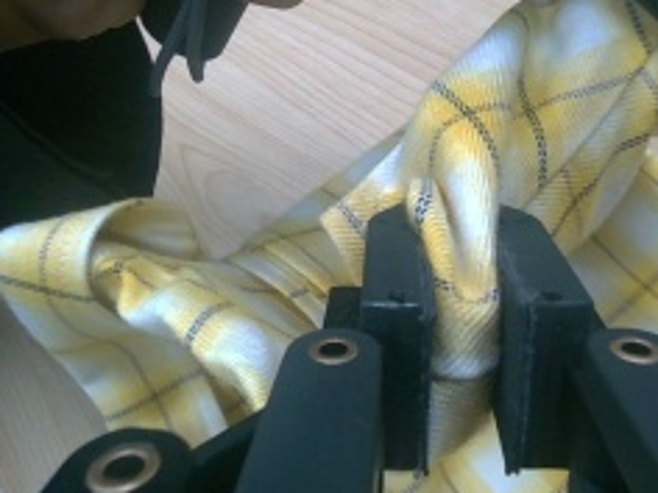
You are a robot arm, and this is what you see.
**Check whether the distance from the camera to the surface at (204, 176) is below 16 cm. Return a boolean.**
false

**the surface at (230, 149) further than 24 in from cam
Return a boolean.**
false

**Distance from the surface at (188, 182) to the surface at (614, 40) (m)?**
The surface at (188, 182) lies at a distance from the surface at (614, 40) of about 0.224 m.

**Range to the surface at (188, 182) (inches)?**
From the viewpoint of this photo, the surface at (188, 182) is 11.4 in away.

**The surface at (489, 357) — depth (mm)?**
The surface at (489, 357) appears at a camera distance of 82 mm.

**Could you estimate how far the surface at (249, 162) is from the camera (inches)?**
From where the picture was taken, the surface at (249, 162) is about 11.4 in away.

